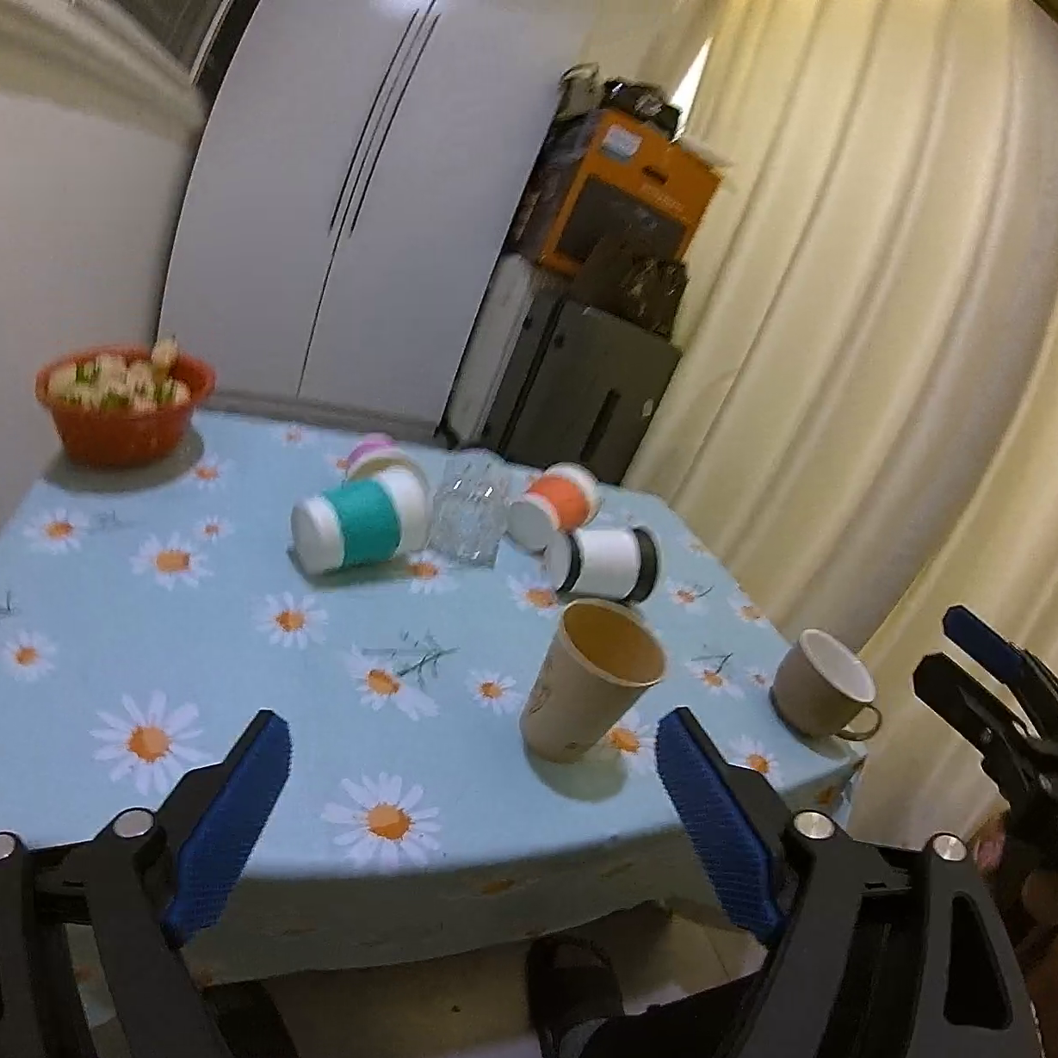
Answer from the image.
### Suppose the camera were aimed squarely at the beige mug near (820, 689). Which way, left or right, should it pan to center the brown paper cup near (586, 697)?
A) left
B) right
A)

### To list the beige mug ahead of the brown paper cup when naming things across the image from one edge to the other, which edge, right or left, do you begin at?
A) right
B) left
A)

